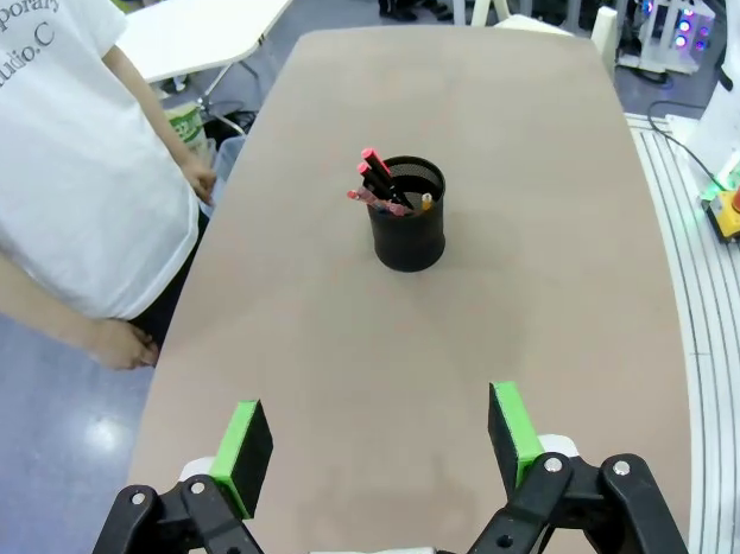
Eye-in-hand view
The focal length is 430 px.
Prompt: What's the as-the-crow-flies distance from the spot at (284, 382) to the spot at (84, 500) in centimetres? Roughly is fine. Spell it out.
Response: one hundred fifty-four centimetres

Prompt: Estimate the true distance between the spot at (285, 108) and the spot at (355, 351). Measure in centimetres. Roughly is fine. Spell it out.
Response: forty-four centimetres

Prompt: Which has the larger distance to the camera, the spot at (285, 108) or the spot at (84, 500)?
Response: the spot at (84, 500)

Prompt: the depth at the spot at (350, 94) in centimetres? Roughly is fine. Spell it out.
Response: sixty-seven centimetres

